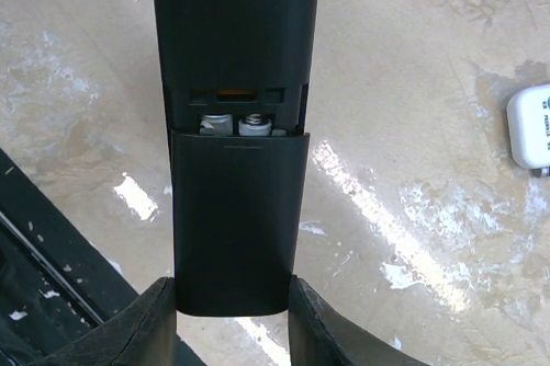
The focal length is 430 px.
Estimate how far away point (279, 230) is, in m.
0.129
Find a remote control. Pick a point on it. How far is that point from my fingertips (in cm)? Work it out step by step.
Where the fingertips would meet: at (232, 287), depth ≈ 14.9 cm
Remote control: at (543, 113), depth ≈ 25.5 cm
Forward = object depth − fingertip depth = 25.5 − 14.9 = 10.6 cm
Right of the fingertips ≈ 18.5 cm
Down from the fingertips ≈ -9.1 cm
Straight-line distance = √(forward² + right² + down²) = √(10.6² + 18.5² + (-9.1)²) = 23.2 cm
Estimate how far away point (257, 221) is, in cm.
12.7
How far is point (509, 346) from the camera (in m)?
0.290
